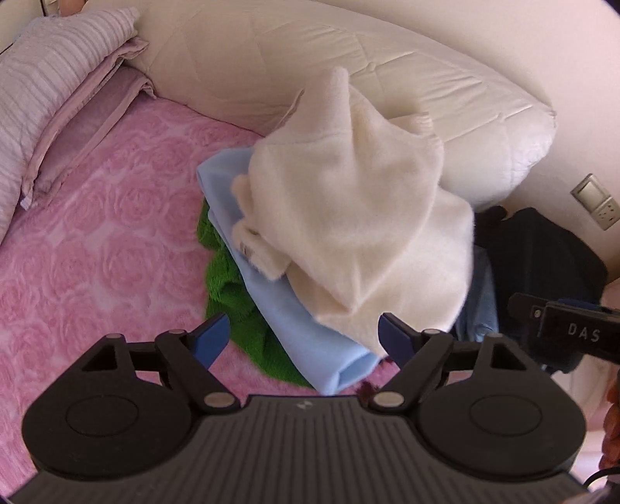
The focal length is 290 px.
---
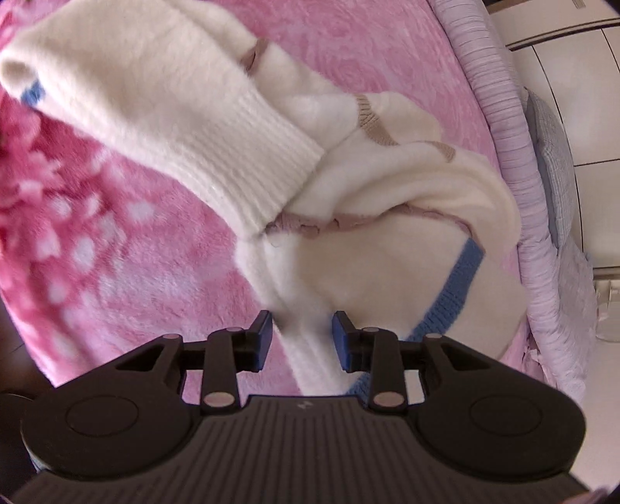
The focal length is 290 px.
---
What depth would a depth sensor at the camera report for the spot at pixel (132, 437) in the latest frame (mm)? about 45 mm
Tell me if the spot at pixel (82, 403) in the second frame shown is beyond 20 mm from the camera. yes
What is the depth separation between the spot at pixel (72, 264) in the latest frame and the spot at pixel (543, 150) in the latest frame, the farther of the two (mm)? about 378 mm
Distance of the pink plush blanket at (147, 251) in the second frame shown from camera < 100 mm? no
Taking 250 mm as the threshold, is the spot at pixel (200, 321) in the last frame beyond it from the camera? no
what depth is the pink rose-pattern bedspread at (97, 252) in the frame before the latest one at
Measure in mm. about 415 mm
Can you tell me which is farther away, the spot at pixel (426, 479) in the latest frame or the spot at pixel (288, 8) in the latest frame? the spot at pixel (288, 8) in the latest frame
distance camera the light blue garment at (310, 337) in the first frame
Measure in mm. about 312 mm
